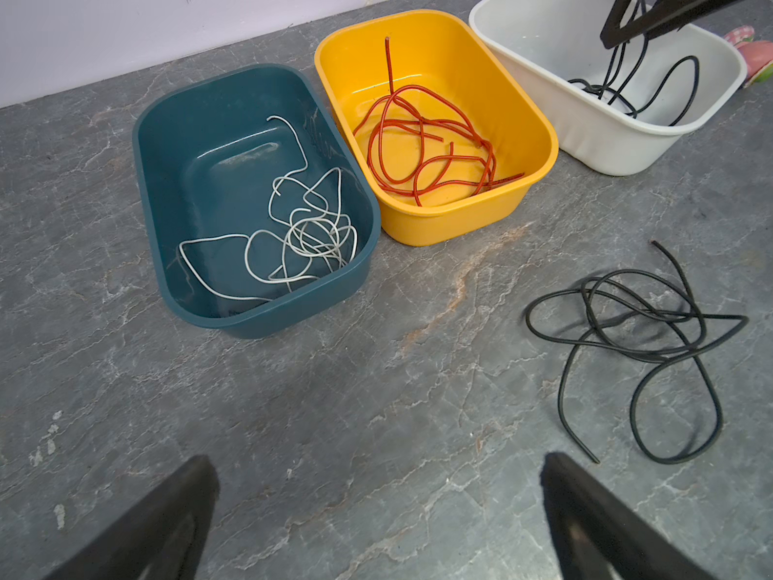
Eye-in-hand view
the teal plastic tub near (282,314) left/right of gripper - left
wrist-cam TCP alignment to the yellow plastic tub near (454,223) - right 7.3 cm; up 1.0 cm
the yellow plastic tub near (454,223) distance to camera - 27.4 cm
